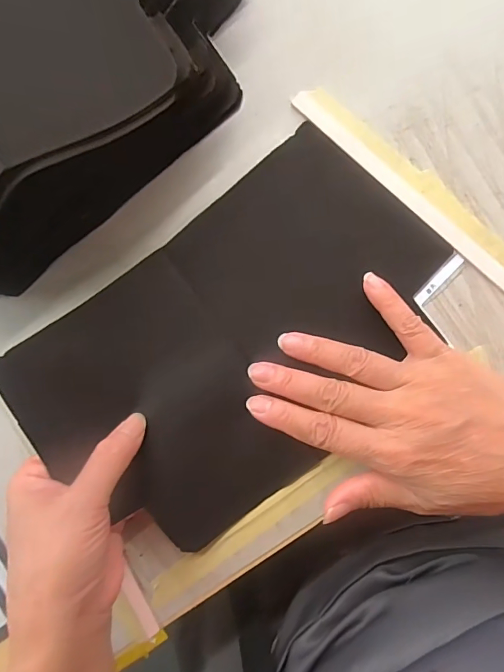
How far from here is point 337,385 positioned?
256 mm

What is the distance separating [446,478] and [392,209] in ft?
0.525

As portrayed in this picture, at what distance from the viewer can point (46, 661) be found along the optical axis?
222mm

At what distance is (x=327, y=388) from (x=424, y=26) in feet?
0.745

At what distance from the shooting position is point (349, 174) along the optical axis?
0.279 metres

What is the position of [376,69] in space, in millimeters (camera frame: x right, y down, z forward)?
(78, -164, 276)

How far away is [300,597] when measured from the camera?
0.361 m

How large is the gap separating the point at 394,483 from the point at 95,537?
0.167m

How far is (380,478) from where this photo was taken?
24.9 cm

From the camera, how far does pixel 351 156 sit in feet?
0.910

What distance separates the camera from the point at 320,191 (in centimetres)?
28.5

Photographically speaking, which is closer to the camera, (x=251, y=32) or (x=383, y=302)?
(x=383, y=302)

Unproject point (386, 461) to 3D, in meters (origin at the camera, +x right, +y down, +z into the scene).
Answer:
(0.074, 0.068, 0.235)

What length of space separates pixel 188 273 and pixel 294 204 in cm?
8.2

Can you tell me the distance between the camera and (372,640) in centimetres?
28.5

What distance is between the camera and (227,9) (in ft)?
0.947

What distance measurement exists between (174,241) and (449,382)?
193mm

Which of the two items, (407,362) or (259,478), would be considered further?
(259,478)

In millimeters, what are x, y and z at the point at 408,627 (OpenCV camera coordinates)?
(101, 187, 273)

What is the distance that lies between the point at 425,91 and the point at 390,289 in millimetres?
124

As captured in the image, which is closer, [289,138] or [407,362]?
[407,362]
